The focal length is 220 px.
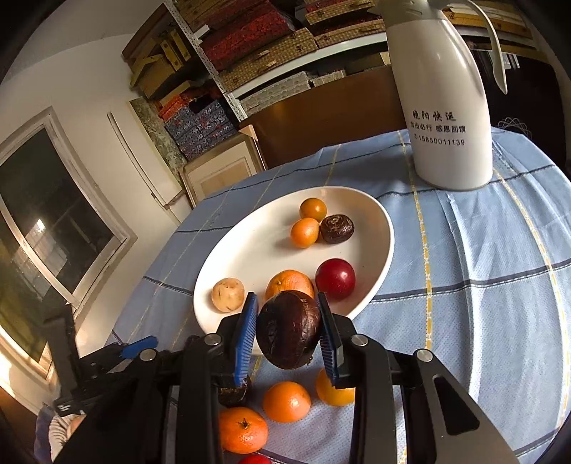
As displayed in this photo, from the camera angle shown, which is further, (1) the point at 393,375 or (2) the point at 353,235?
(2) the point at 353,235

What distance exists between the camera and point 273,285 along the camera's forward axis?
0.658 feet

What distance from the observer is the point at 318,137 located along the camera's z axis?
101.2 cm

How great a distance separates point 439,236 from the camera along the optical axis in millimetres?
204

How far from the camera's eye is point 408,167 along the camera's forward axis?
0.32 metres

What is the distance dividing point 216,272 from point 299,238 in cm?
13.5

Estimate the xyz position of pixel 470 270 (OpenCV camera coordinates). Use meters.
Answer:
(0.176, 0.026, 0.155)

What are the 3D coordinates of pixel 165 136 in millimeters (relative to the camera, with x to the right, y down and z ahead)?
(-895, -781, 1292)

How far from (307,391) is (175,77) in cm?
167.8

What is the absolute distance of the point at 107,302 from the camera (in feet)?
2.98

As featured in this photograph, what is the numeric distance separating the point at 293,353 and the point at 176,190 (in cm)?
160.2

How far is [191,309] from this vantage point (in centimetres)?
30.9

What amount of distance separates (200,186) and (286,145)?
652 millimetres

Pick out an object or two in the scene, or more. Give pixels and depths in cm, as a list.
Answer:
- white oval plate [257,239]: 34.6 cm
- tall white thermos jug [445,106]: 16.9 cm
- dark passion fruit [288,333]: 9.2 cm

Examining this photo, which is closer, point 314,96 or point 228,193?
point 228,193

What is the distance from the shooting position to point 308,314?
0.09 metres

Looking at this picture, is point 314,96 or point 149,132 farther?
point 149,132

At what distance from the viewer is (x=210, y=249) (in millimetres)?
421
